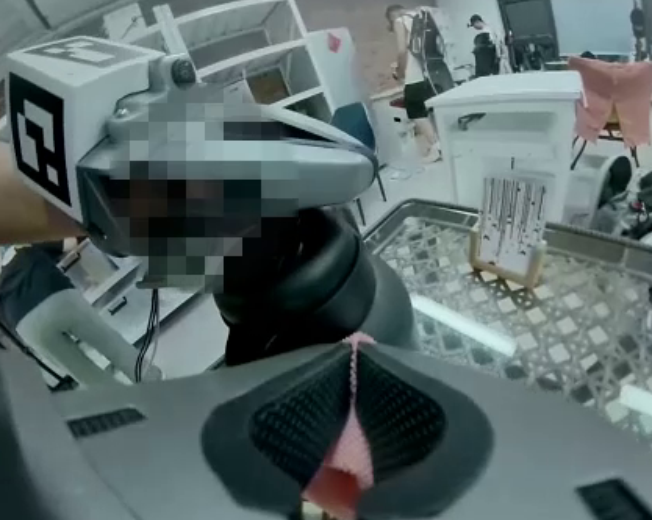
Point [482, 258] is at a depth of 30 cm.
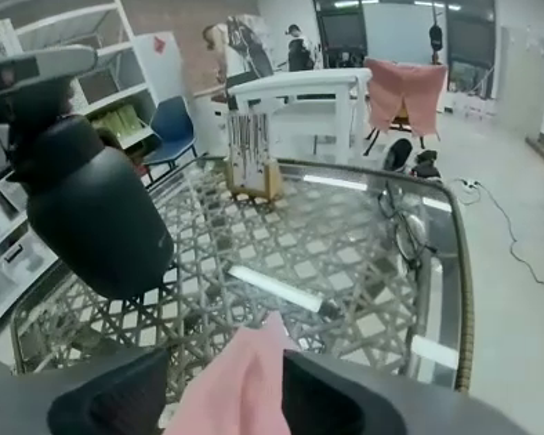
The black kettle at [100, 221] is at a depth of 15 cm.
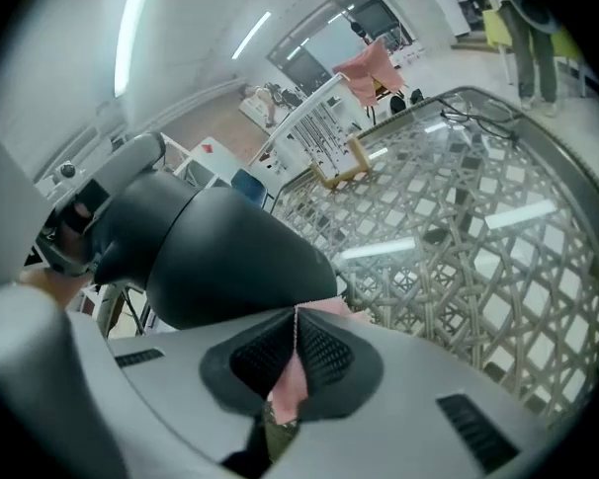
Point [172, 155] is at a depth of 168 cm.
